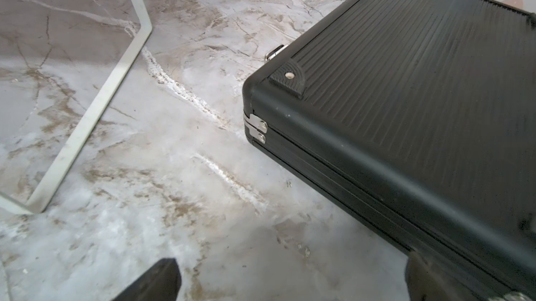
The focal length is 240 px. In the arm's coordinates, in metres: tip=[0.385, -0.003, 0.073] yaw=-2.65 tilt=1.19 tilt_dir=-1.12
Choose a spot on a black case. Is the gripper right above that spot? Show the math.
Black case: pixel (413, 107)
Spot straight below the gripper: (284, 296)
Gap right in the image ≈ 0.075 m
Gap up in the image ≈ 0.087 m
Image right, in the arm's axes = (cos(yaw), sin(yaw)) = (cos(-2.65), sin(-2.65)) = (-0.882, -0.472)
Image up, in the arm's axes = (-sin(yaw), cos(yaw)) = (0.472, -0.882)
Move = gap right × image right + gap up × image up = 0.075 × (-0.882, -0.472) + 0.087 × (0.472, -0.882) = (-0.025, -0.112) m
Goal = tip + move = (0.385, -0.003) + (-0.025, -0.112) = (0.360, -0.115) m
Length of the move = √((-0.025)² + (-0.112)²) = 0.115 m
Lined up (within 0.02 m)? 0.115 ≥ 0.02, so no
